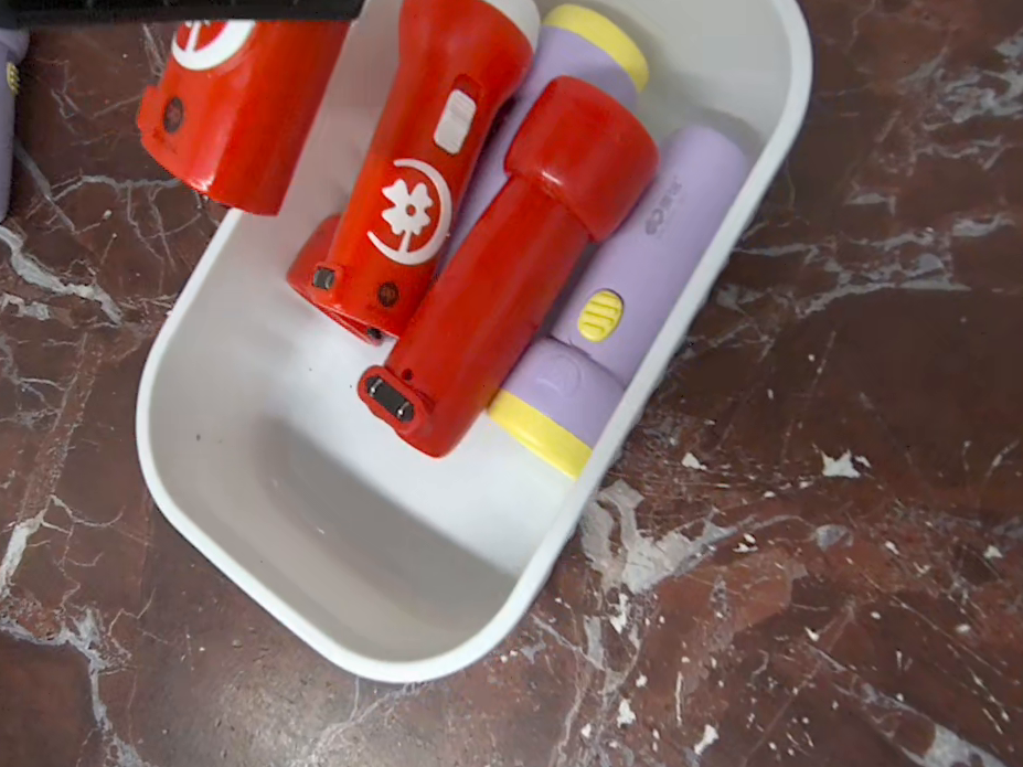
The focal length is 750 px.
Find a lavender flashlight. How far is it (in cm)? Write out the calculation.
Location: (560, 398)
Edge pixels: (529, 448), (732, 142)
Size in the image = sqrt((732 - 529)**2 + (448 - 142)**2) = 367 px
Actual size ~ 11.9 cm
Distance from the camera = focal length * actual size / size in the image = 750 * 11.9 / 367 = 24.3 cm
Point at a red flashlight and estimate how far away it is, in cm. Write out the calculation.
Location: (581, 159)
Edge pixels: (402, 437), (618, 101)
Size in the image = sqrt((618 - 402)**2 + (437 - 101)**2) = 399 px
Actual size ~ 12.0 cm
Distance from the camera = focal length * actual size / size in the image = 750 * 12.0 / 399 = 22.6 cm
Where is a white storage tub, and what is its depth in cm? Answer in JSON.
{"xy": [390, 550], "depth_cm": 29.9}
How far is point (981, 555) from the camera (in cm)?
24.4
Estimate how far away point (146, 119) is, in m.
0.18
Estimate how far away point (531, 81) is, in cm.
27.1
